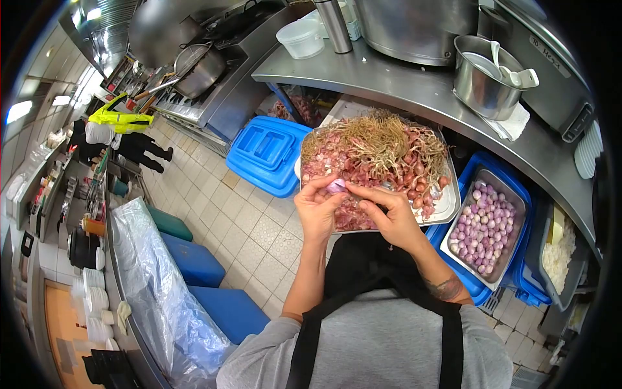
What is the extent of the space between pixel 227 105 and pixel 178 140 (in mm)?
2353

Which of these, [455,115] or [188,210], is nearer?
[455,115]

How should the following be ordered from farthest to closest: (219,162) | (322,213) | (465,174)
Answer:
(219,162), (465,174), (322,213)

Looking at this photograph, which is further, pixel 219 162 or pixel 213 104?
pixel 219 162

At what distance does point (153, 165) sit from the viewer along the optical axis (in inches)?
99.95

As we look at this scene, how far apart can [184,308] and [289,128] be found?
957mm

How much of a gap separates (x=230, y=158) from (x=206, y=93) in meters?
0.389

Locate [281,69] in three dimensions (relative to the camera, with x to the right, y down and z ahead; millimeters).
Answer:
(-76, -454, 572)

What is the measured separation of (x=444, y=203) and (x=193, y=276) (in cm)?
138.9

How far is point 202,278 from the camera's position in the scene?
47.29 inches

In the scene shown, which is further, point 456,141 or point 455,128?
point 456,141

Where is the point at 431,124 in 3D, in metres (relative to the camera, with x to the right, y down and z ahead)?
(0.399, -0.243, 0.494)

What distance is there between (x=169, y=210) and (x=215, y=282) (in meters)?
1.285

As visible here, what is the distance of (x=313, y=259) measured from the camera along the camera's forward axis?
1.146ft

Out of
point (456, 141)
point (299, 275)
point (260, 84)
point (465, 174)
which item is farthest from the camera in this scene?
point (260, 84)

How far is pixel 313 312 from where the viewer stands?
29.8 cm

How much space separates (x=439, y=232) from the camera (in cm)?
51.5

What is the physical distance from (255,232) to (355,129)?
3.687ft

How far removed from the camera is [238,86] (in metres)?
0.854

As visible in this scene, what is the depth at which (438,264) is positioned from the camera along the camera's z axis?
0.905ft

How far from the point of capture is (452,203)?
0.428m

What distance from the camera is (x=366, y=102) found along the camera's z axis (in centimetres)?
63.1

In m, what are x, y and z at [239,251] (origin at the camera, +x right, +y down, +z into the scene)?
(-0.479, 0.372, 1.424)
